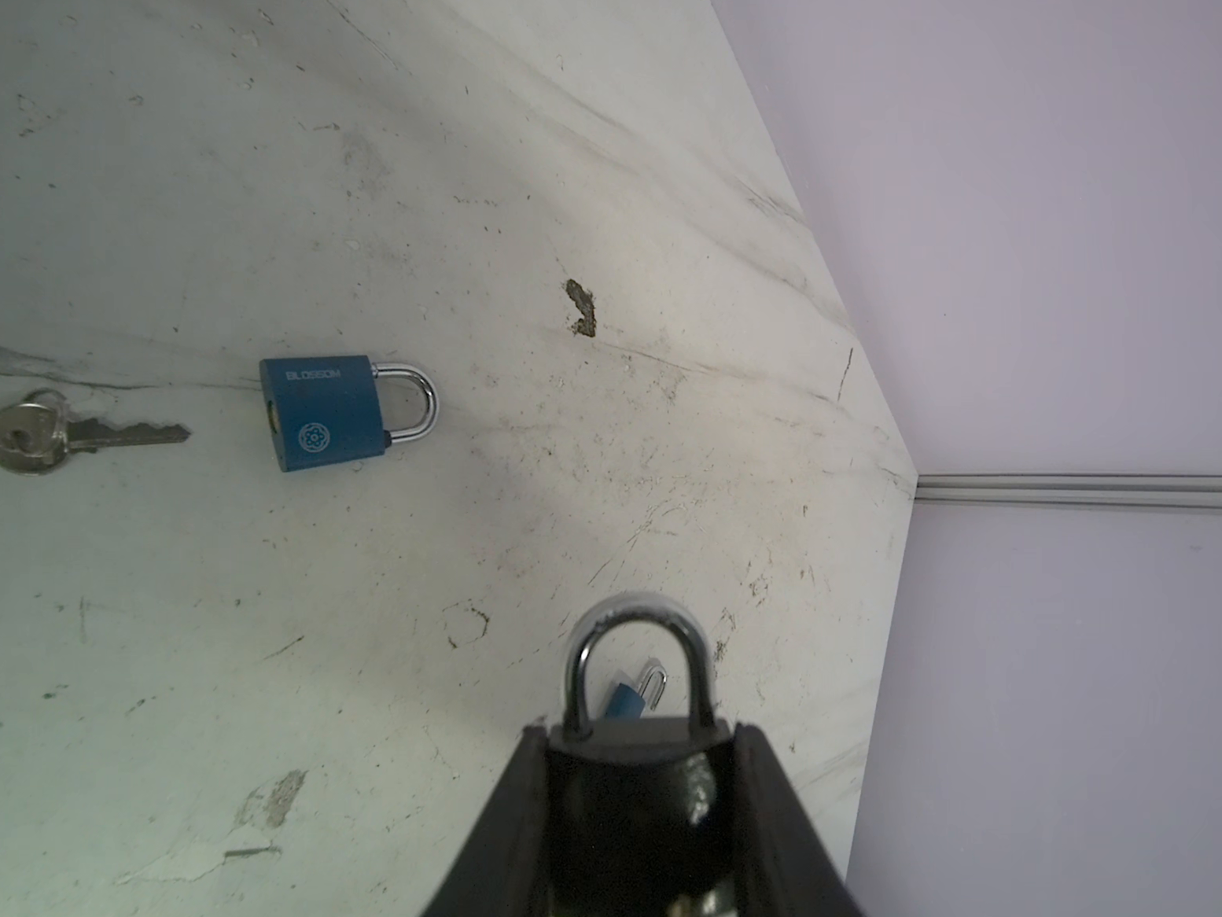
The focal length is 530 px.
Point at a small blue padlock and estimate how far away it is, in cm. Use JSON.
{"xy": [321, 392], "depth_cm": 19.4}
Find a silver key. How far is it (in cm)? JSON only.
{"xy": [32, 438], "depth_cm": 15.2}
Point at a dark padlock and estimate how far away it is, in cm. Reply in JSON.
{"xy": [640, 775], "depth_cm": 8.5}
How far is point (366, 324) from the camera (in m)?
0.22
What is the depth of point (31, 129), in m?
0.15
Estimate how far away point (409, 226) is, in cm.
23.3
